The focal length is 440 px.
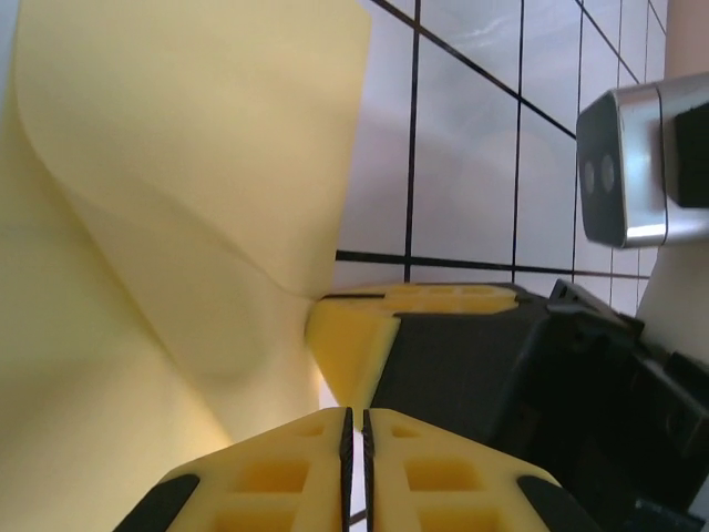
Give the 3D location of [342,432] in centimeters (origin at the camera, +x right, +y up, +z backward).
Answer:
(-0.2, -2.9, -7.9)

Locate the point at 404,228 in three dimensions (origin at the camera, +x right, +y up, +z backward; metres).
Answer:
(0.022, 0.017, -0.184)

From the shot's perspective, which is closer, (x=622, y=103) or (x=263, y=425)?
(x=622, y=103)

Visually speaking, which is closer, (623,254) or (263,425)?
(263,425)

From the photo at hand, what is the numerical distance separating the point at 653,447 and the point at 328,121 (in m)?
0.133

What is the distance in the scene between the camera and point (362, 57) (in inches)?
6.46

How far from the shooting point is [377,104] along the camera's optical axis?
0.170 metres

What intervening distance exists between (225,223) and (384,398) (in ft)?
0.218

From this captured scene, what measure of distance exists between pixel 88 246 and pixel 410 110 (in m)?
0.135

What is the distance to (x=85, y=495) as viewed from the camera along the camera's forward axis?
0.103 metres

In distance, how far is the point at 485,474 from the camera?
65 millimetres

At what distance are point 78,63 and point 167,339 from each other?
0.226 feet

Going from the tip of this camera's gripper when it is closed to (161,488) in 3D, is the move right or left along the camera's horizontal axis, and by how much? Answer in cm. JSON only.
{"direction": "left", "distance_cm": 2.8}

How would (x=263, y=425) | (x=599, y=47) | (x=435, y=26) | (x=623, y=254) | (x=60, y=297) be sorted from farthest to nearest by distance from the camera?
(x=623, y=254) → (x=599, y=47) → (x=435, y=26) → (x=263, y=425) → (x=60, y=297)

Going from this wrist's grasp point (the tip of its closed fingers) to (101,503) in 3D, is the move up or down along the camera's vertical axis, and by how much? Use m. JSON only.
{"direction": "down", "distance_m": 0.023}

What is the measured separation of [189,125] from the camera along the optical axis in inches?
4.64

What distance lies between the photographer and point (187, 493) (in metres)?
0.060

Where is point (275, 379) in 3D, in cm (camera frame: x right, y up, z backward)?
(-2.5, -3.5, -14.0)

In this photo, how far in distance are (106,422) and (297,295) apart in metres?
0.064

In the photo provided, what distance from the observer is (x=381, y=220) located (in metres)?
0.174

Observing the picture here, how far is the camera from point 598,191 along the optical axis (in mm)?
130

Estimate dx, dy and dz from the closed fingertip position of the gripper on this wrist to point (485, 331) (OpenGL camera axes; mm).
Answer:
(32, 18, -17)

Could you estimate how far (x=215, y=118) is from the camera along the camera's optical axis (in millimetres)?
123

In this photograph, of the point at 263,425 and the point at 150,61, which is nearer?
the point at 150,61

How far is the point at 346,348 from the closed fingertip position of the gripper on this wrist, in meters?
0.035

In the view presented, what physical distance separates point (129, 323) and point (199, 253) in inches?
1.01

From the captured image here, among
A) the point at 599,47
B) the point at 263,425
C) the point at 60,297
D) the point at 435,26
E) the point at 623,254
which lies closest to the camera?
the point at 60,297
